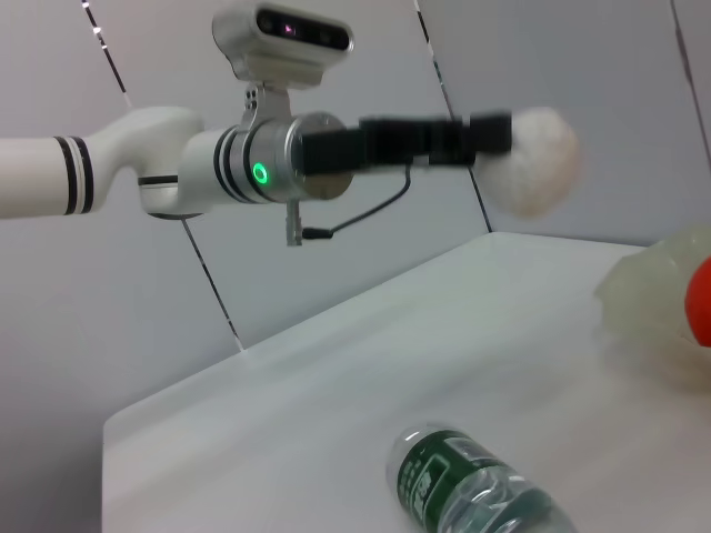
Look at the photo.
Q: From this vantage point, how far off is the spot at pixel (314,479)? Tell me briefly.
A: Depth: 52.0 centimeters.
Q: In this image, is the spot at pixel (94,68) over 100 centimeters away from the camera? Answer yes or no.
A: No
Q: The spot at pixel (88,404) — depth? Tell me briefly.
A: The camera is 84.2 centimeters from the spot at pixel (88,404).
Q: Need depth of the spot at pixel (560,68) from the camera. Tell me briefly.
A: Roughly 73.6 centimeters.
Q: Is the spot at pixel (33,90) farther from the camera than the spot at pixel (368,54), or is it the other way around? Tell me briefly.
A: It's the spot at pixel (368,54).
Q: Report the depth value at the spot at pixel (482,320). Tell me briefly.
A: About 69.8 centimeters from the camera.
